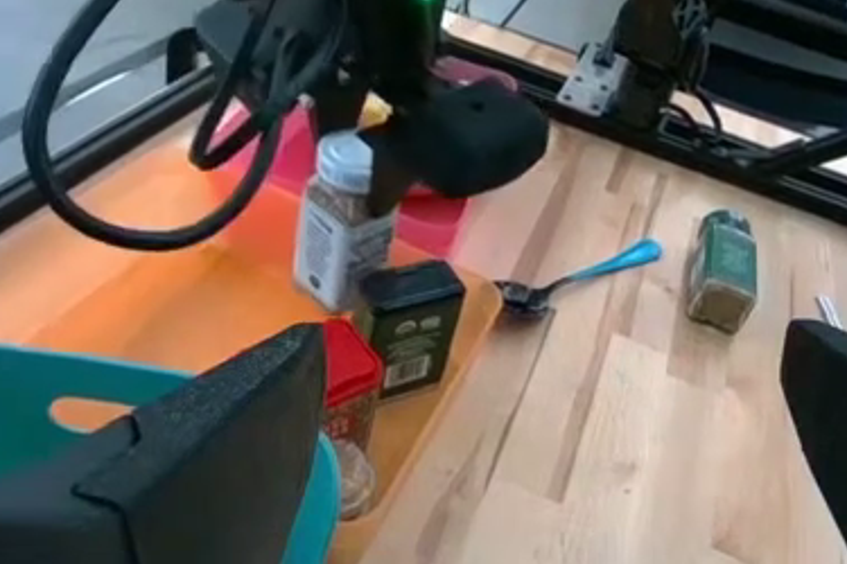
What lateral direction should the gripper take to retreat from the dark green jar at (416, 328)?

right

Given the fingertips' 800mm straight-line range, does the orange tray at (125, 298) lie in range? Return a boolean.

true

